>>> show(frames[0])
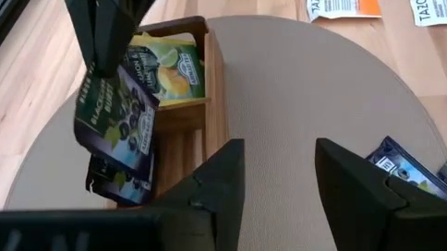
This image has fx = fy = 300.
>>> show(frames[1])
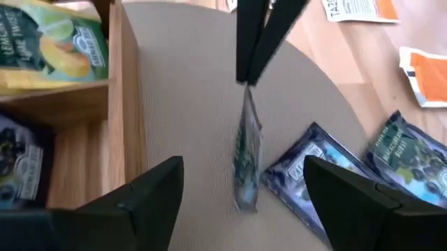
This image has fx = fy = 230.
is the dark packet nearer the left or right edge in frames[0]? left
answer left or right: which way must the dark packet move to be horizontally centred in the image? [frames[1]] left
